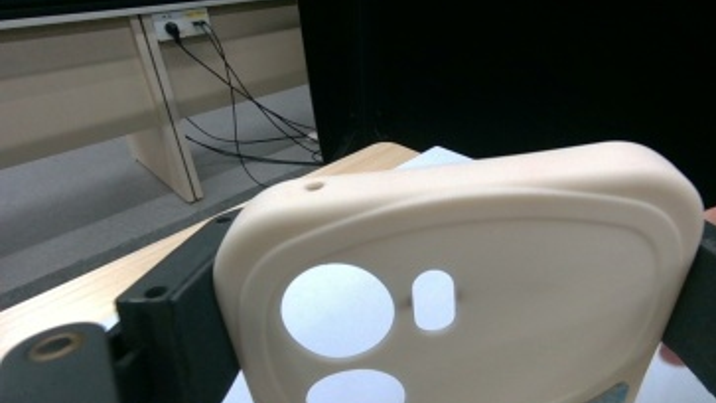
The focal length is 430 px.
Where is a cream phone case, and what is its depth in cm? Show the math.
Location: (480, 299)
Edge pixels: (220, 305), (681, 280)
Span in the image = √((681 − 220)² + (305 − 280)²) = 462 px
True span ≈ 8.3 cm
Depth = focal length × true span / span in the image = 430 × 8.3 / 462 = 7.7 cm
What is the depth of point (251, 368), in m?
0.078
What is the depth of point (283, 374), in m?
0.080
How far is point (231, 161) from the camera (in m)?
1.897
